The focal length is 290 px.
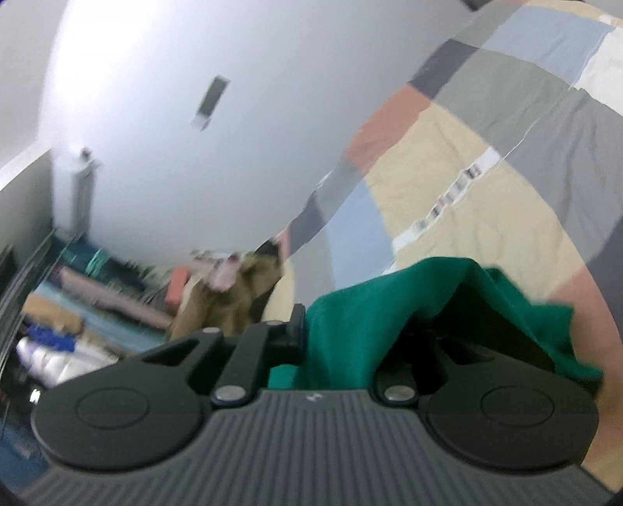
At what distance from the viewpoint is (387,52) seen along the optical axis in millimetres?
1359

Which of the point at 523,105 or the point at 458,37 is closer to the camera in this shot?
the point at 523,105

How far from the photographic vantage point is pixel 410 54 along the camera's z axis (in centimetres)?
135.7

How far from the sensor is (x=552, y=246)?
218 millimetres

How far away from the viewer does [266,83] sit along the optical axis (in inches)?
57.20

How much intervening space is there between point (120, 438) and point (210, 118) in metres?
1.80

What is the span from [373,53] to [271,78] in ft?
1.96

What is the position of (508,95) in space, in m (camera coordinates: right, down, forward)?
(0.289, -0.217, 0.321)

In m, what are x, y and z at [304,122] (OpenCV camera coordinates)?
(-0.063, -0.699, 1.613)

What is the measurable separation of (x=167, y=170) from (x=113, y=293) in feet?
2.96

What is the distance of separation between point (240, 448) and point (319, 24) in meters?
1.72

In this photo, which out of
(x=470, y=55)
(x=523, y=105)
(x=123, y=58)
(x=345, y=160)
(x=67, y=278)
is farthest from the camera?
(x=67, y=278)

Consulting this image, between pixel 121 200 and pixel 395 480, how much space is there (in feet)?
7.75

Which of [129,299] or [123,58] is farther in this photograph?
[129,299]

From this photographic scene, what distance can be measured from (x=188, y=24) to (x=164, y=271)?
1876mm

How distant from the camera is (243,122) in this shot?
5.205 ft

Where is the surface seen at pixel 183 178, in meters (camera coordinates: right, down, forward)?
(-0.888, -0.418, 1.773)

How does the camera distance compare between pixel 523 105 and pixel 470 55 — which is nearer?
pixel 523 105

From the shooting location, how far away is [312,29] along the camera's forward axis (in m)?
1.27

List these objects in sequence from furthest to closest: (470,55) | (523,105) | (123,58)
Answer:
(123,58), (470,55), (523,105)

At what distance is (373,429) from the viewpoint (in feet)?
0.15

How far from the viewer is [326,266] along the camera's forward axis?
625 millimetres

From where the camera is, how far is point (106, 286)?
1585 millimetres
